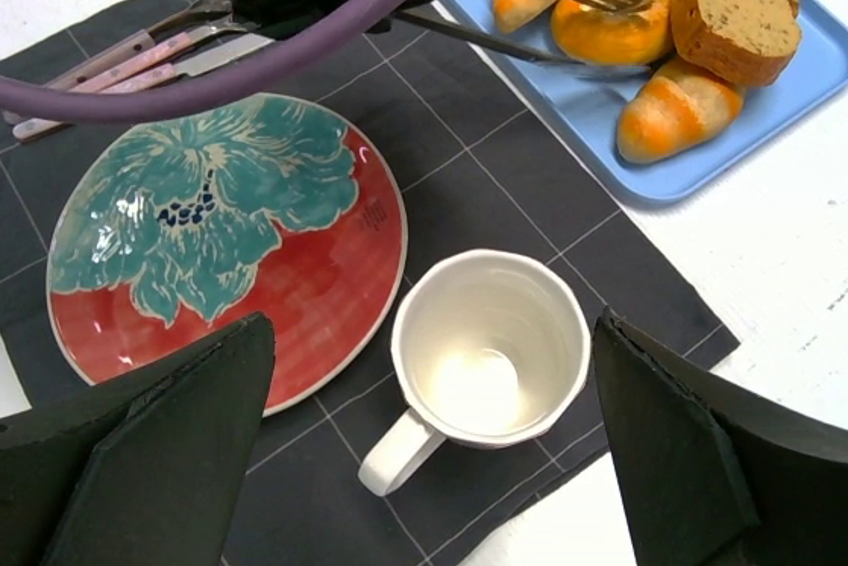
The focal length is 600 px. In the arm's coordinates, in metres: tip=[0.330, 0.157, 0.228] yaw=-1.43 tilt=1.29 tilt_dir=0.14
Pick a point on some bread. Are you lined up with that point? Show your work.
Bread: at (736, 29)
Where the gripper would land if it went straight down: (442, 406)
Error right in the picture ≈ 0.175 m
Error up in the picture ≈ 0.232 m
Picture right, in the arm's axes = (cos(yaw), sin(yaw)) = (cos(-1.43), sin(-1.43)) = (0.140, -0.990)
Picture up, in the arm's axes = (-sin(yaw), cos(yaw)) = (0.990, 0.140)
Move = error right × picture right + error up × picture up = 0.175 × (0.140, -0.990) + 0.232 × (0.990, 0.140) = (0.254, -0.141) m
Goal = tip + move = (0.330, 0.157) + (0.254, -0.141) = (0.584, 0.016) m
Length of the move = √(0.254² + (-0.141)²) = 0.291 m
Lined up (within 0.02 m)? 0.291 ≥ 0.02, so no
